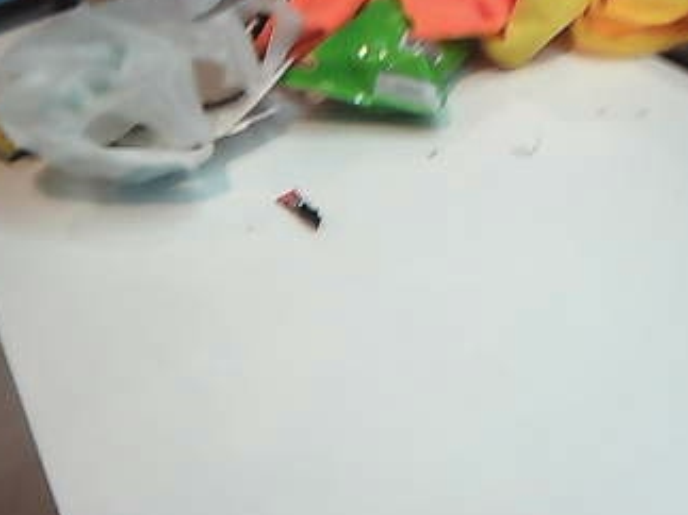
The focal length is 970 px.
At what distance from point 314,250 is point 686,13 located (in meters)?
0.377

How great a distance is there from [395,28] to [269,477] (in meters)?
0.397

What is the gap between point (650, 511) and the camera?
1.601 feet

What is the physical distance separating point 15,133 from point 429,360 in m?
0.375

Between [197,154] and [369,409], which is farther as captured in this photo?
[197,154]

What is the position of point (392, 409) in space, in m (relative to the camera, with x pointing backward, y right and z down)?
(-0.566, 0.028, 0.088)

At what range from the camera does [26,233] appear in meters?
0.771

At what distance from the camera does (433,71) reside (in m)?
0.766

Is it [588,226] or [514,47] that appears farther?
[514,47]

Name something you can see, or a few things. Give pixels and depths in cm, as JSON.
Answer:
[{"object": "white bag", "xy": [122, 88], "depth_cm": 73.8}]

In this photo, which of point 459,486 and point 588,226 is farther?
point 588,226

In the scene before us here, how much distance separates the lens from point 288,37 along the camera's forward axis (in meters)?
0.787

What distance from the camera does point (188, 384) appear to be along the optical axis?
610 millimetres

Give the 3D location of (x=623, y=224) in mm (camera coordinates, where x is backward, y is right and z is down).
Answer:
(-651, 188, -22)

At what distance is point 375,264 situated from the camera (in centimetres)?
66.4

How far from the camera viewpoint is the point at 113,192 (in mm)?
793

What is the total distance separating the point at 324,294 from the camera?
651 millimetres
